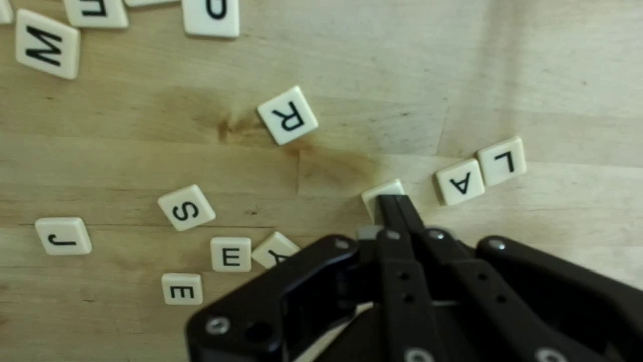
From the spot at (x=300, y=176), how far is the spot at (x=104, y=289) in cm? Approximately 11.9 centimetres.
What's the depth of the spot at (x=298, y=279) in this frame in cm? Around 10.2 centimetres.
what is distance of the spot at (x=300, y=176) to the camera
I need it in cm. Roughly 16.5 centimetres.
